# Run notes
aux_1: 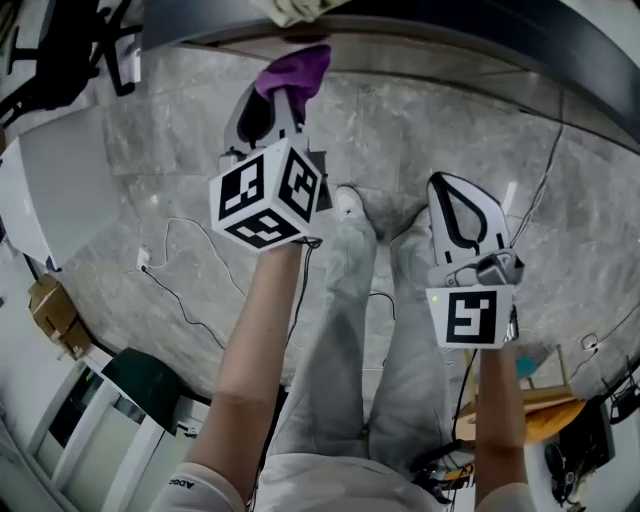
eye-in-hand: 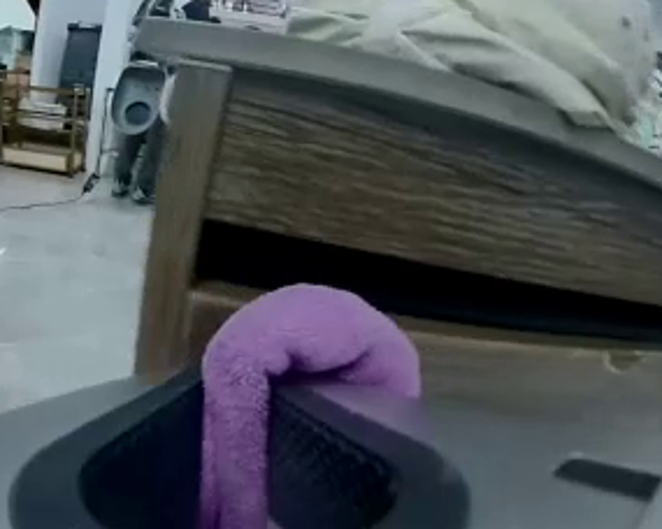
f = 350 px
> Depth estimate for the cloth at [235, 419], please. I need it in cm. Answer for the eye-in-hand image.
about 9.6 cm
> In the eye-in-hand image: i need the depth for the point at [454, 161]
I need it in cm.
about 12.6 cm
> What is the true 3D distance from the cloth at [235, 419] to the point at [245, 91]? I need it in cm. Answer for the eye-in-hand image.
about 10.1 cm
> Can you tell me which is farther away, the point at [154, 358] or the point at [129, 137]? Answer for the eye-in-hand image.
the point at [129, 137]
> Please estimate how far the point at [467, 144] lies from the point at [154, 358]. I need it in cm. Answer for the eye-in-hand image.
about 14.5 cm
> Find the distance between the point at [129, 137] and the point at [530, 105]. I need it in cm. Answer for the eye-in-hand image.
about 228.1 cm
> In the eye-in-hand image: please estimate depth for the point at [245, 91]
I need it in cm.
about 10.2 cm
